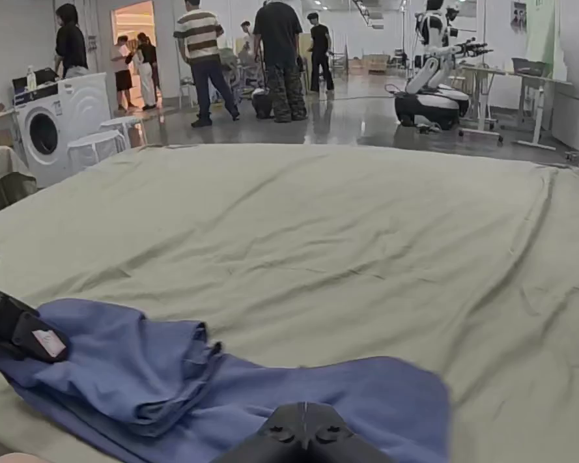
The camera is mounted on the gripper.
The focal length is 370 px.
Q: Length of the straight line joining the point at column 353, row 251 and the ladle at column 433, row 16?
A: Ladle not found
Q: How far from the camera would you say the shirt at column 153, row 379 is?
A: 296 mm
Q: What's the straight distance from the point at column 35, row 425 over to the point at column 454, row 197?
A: 816 mm
